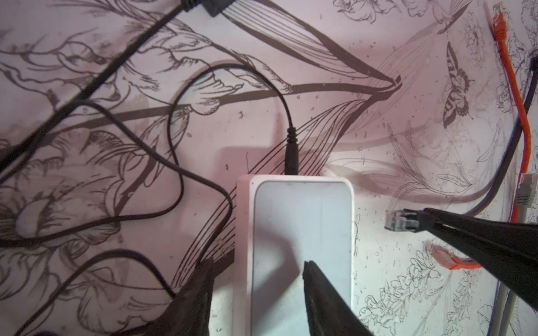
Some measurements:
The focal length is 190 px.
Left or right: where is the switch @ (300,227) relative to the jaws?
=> right
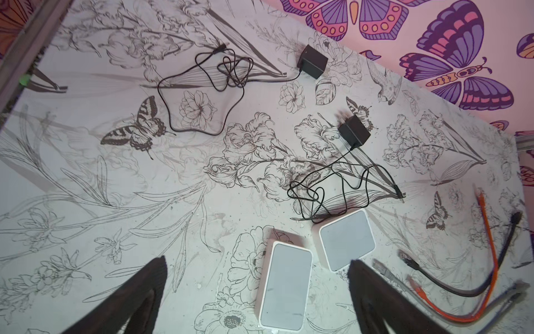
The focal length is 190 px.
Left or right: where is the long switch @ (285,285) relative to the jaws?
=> right
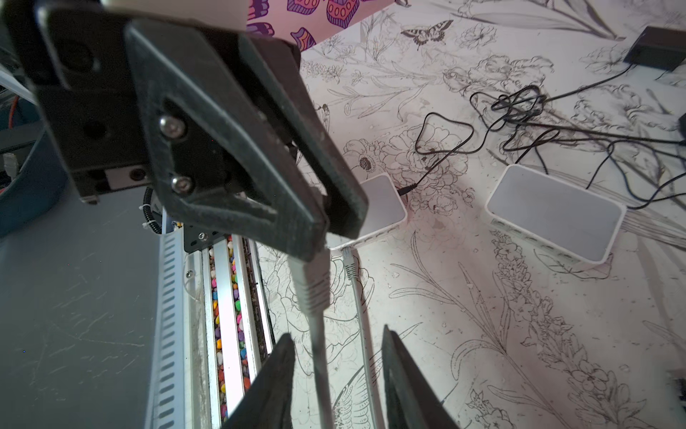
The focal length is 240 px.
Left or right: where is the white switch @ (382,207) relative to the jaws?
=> right
